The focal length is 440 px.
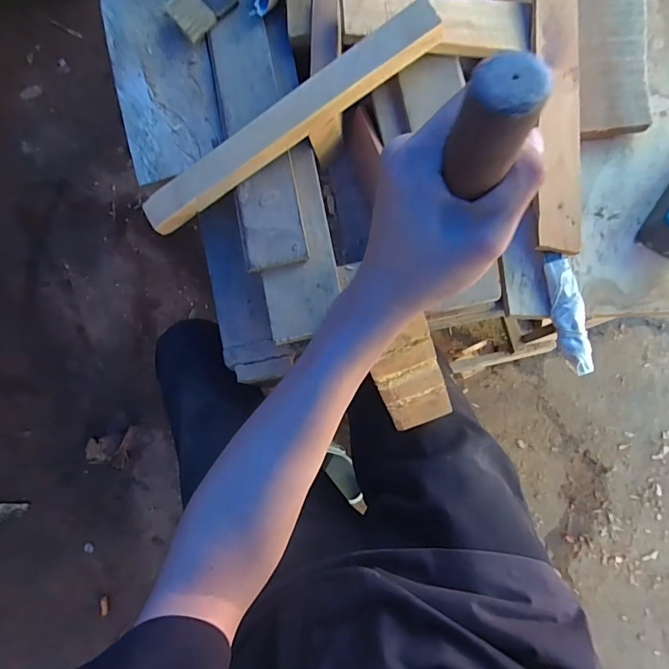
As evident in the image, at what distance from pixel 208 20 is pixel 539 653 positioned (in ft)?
2.298

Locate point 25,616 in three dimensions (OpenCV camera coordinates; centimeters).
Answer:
(-80.1, 72.8, 107.4)

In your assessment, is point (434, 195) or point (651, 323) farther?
point (651, 323)

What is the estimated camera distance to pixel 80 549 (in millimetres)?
1095

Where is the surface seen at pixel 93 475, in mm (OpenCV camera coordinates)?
(-634, 372, 1113)

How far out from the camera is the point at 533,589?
398 mm

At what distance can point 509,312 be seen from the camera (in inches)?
19.37

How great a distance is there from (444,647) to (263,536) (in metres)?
0.191

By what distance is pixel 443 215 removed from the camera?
0.224m

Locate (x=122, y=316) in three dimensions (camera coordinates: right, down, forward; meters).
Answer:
(-0.585, -0.048, 1.185)

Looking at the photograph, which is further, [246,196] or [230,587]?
[246,196]

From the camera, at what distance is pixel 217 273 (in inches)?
21.27

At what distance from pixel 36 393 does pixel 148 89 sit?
37.85 inches

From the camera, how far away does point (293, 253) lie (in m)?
0.464

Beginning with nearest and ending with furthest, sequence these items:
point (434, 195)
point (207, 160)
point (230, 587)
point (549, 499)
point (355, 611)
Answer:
point (434, 195) → point (230, 587) → point (355, 611) → point (207, 160) → point (549, 499)

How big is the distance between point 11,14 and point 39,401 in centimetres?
110.9

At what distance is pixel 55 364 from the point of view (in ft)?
3.799

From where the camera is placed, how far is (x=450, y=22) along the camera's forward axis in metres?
0.478

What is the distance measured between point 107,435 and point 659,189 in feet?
3.979

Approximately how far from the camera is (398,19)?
433 mm

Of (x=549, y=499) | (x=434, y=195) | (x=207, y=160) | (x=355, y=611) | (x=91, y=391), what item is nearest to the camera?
(x=434, y=195)

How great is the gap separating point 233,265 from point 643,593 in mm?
1163

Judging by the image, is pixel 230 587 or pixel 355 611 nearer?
pixel 230 587
